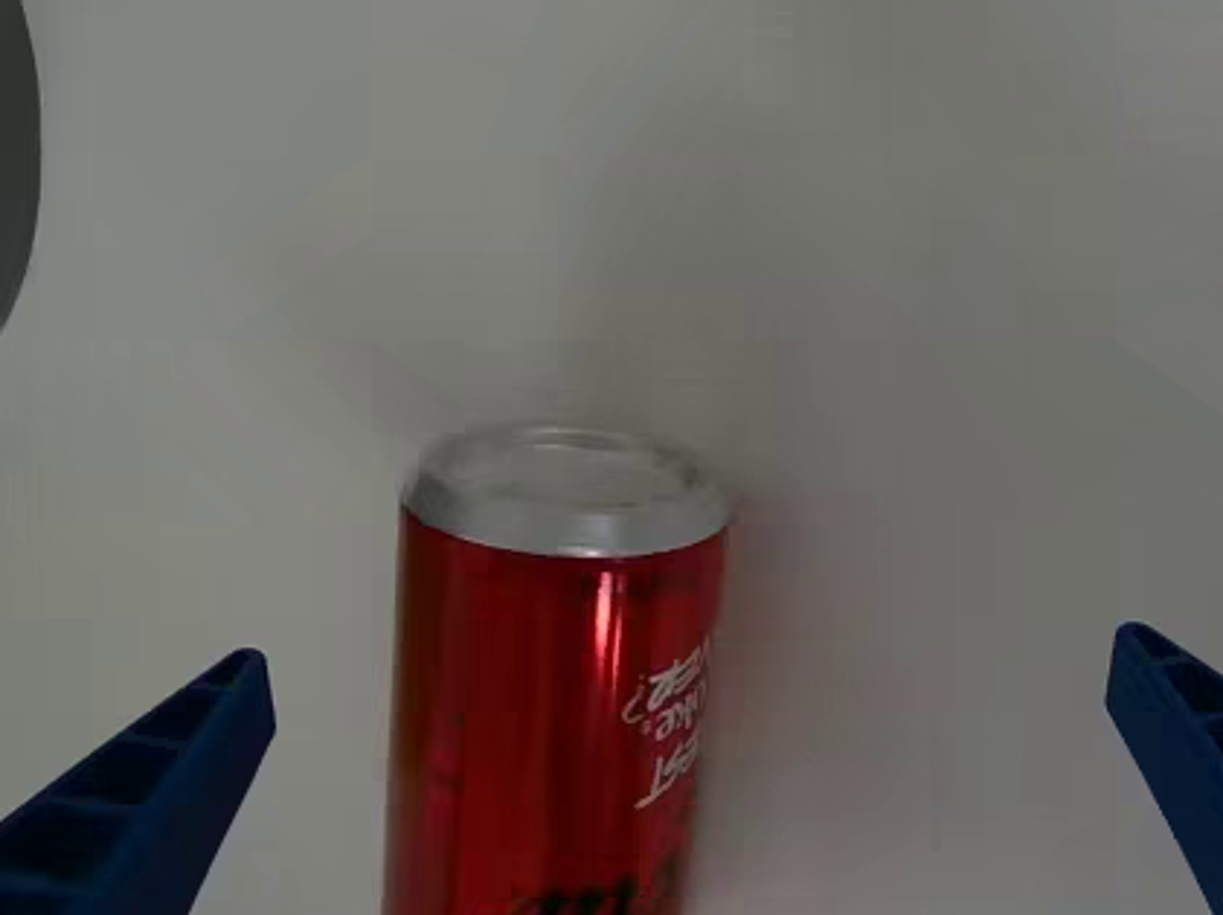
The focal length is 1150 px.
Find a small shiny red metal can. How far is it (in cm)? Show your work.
Position in the image: (556, 777)
Opposite edges: (390, 770), (697, 794)
Size in the image = sqrt((697 - 390)^2 + (794 - 770)^2) = 308 px
Physical size ≈ 4.9 cm
Distance from the camera = focal length * physical size / size in the image = 1150 * 4.9 / 308 = 18.3 cm
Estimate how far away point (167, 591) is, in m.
0.265
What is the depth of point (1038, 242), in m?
0.172
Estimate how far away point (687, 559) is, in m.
0.169
